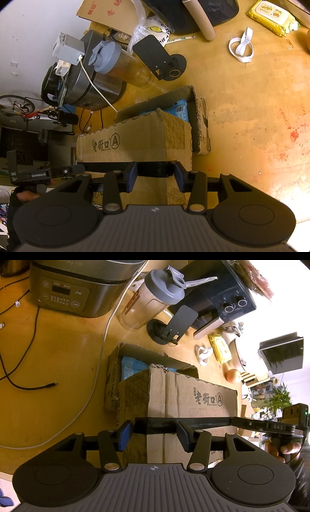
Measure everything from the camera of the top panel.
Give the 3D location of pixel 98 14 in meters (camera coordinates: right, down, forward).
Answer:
(-0.231, -0.480, 0.416)

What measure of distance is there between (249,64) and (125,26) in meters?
0.462

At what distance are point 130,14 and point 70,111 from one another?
26.57 inches

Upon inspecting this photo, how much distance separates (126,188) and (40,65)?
1.609 m

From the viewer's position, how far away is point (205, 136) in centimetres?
27.9

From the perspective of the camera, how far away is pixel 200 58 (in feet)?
1.098

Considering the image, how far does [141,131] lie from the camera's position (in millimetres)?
145

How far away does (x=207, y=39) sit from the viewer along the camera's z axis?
29.0 cm

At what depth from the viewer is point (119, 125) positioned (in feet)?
0.553

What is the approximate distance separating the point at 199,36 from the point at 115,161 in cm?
40.3

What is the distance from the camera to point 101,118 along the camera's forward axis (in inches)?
22.57

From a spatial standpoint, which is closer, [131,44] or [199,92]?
[199,92]

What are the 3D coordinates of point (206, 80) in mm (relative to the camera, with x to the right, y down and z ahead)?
(129, -122, 320)

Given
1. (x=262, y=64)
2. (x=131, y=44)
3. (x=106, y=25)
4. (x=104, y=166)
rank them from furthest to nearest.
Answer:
(x=106, y=25) > (x=131, y=44) > (x=262, y=64) > (x=104, y=166)

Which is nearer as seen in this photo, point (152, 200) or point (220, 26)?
point (152, 200)

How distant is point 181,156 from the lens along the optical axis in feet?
0.502

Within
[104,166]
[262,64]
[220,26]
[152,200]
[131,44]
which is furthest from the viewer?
[131,44]

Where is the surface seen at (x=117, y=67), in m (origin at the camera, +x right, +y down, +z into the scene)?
(-0.089, -0.155, 0.323)

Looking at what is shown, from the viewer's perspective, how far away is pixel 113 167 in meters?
0.169

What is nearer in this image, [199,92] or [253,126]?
[253,126]

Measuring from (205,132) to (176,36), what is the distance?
0.335m

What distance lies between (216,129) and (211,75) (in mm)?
134

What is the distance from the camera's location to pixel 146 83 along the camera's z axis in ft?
1.389
